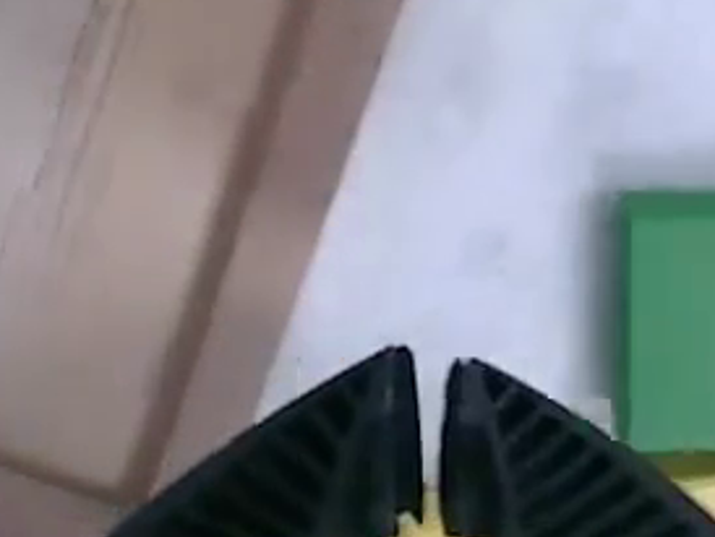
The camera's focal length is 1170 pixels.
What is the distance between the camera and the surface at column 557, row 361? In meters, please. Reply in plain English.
The estimated depth of the surface at column 557, row 361 from the camera is 0.164 m.
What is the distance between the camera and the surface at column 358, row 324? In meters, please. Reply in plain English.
The estimated depth of the surface at column 358, row 324 from the camera is 0.166 m.
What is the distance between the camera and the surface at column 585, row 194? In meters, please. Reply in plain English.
The estimated depth of the surface at column 585, row 194 from the camera is 0.154 m.
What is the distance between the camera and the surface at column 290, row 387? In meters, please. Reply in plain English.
The estimated depth of the surface at column 290, row 387 from the camera is 0.172 m.
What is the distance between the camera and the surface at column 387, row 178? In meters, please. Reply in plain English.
The estimated depth of the surface at column 387, row 178 from the camera is 0.158 m.
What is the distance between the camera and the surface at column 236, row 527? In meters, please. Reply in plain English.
The estimated depth of the surface at column 236, row 527 from the camera is 0.106 m.
